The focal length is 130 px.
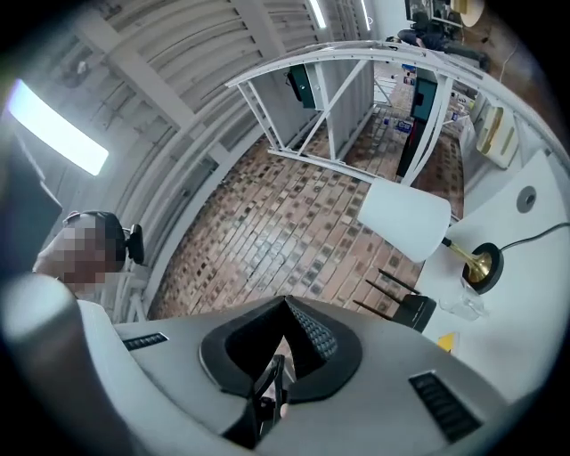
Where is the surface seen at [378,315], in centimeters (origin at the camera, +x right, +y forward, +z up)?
(48.8, 54.2, -44.7)

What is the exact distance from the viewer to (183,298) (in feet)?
3.43

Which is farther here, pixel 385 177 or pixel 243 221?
pixel 243 221

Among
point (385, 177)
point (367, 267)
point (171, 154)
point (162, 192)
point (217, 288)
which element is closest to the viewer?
point (367, 267)

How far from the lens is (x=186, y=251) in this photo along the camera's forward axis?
124.4 cm

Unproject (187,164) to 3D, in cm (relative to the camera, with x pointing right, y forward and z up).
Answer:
(-110.8, 125.6, 74.2)

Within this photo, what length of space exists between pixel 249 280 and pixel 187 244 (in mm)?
926

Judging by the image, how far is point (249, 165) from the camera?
132.8 cm

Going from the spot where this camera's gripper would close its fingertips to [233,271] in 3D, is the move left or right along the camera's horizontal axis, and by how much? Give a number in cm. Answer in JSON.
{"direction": "left", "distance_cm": 37.4}

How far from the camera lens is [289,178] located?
1065 mm

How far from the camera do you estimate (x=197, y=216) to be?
1364 millimetres

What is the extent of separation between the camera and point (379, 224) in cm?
29.4

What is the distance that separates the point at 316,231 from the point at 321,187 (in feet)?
1.10

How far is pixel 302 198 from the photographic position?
3.132 feet

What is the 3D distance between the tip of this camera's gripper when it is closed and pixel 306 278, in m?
0.70

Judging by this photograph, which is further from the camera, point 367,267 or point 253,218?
point 253,218

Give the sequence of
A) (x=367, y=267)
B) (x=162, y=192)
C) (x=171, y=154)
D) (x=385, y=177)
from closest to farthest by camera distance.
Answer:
1. (x=367, y=267)
2. (x=385, y=177)
3. (x=162, y=192)
4. (x=171, y=154)

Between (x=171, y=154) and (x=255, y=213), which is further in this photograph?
(x=171, y=154)

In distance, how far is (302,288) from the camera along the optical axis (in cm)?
74.4

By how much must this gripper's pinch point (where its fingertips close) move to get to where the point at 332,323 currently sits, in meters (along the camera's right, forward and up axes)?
(0.034, -0.043, 0.000)

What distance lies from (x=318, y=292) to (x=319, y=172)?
848mm

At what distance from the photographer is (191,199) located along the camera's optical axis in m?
1.90

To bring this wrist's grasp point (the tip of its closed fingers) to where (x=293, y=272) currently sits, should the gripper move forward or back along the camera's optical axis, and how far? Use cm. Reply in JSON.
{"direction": "forward", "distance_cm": 69.1}

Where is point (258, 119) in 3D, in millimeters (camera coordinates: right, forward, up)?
(-196, 846, 829)

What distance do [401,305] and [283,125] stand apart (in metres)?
1.47

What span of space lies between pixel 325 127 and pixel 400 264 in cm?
136.6

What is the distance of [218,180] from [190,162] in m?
0.40
